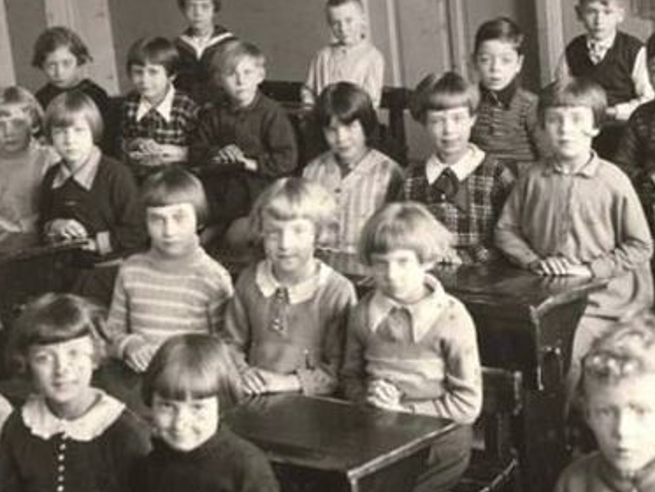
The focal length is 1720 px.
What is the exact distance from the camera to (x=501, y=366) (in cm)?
380

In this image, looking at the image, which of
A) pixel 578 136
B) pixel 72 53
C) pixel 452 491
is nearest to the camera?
pixel 452 491

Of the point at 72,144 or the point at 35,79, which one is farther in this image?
the point at 35,79

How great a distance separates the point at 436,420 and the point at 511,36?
2533 millimetres

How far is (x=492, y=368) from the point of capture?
3.73 metres

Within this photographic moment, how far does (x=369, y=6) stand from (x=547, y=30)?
0.82 meters

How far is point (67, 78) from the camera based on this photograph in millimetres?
5515

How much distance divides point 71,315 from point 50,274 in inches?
73.1

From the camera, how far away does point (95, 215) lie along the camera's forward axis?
4.86 meters

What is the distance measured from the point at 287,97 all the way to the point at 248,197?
921 mm

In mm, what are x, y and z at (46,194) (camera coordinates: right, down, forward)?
(-792, -145, 4944)

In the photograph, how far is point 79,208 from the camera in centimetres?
487

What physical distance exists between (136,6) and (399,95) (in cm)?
147

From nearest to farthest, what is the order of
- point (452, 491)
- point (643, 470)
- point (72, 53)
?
point (643, 470), point (452, 491), point (72, 53)

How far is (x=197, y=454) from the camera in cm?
282

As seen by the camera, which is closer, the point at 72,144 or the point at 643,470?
the point at 643,470

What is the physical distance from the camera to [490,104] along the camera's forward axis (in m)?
5.50

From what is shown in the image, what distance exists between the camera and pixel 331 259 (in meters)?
4.30

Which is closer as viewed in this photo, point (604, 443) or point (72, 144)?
point (604, 443)

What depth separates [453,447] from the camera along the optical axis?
3403 millimetres

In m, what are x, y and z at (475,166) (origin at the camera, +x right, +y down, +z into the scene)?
(0.39, -0.21, 4.52)

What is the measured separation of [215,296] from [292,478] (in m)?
0.98

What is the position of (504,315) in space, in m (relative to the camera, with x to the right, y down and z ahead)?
(0.39, 0.15, 3.72)
